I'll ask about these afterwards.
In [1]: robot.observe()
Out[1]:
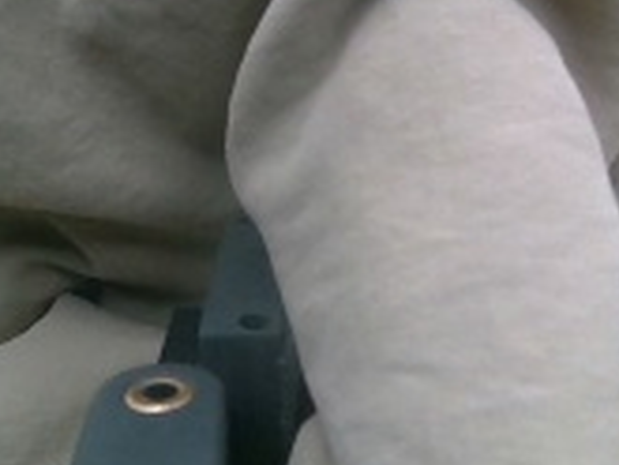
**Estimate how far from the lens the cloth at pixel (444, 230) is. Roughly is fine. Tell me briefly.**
7 centimetres or so.

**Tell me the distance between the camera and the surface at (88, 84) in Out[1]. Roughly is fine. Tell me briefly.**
Maybe 11 centimetres.

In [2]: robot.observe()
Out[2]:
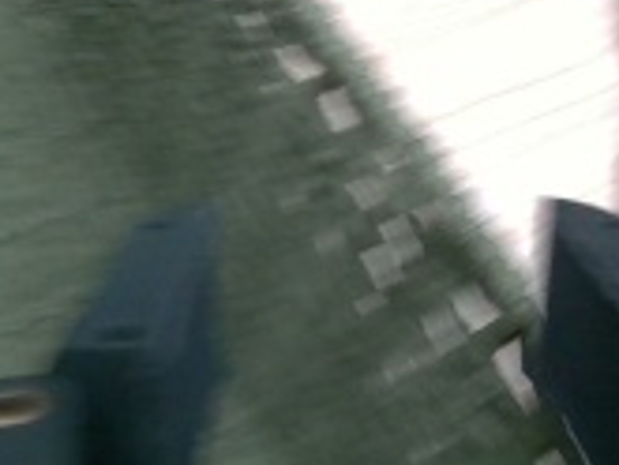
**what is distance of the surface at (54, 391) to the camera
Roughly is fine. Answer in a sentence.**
It's about 7 centimetres away.

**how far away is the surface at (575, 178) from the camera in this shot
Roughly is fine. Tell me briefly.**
Maybe 29 centimetres.

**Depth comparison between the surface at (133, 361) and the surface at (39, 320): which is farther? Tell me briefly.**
The surface at (39, 320), I'd say.

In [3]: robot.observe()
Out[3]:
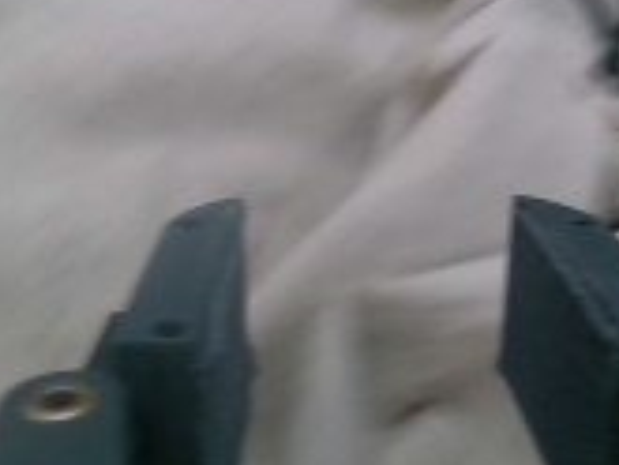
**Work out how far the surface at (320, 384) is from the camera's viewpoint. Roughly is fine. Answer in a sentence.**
The depth is 17 centimetres.

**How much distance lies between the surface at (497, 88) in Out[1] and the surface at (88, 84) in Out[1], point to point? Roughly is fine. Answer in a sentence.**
It's about 6 centimetres.

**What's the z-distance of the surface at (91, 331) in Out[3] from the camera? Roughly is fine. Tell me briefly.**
Around 18 centimetres.

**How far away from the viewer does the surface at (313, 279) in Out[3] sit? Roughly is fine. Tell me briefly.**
19 centimetres or so.

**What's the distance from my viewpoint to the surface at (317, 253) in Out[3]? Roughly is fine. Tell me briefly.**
Roughly 19 centimetres from the viewpoint.

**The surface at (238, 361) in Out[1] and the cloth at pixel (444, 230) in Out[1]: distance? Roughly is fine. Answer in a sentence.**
I'd say 3 centimetres.

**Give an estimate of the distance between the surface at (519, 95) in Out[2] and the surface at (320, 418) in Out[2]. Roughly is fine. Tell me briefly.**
roughly 16 centimetres

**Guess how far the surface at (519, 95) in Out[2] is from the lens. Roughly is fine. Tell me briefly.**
Depth: 31 centimetres.

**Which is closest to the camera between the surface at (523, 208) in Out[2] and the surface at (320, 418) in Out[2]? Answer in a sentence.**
Pretty sure it's the surface at (320, 418) in Out[2].

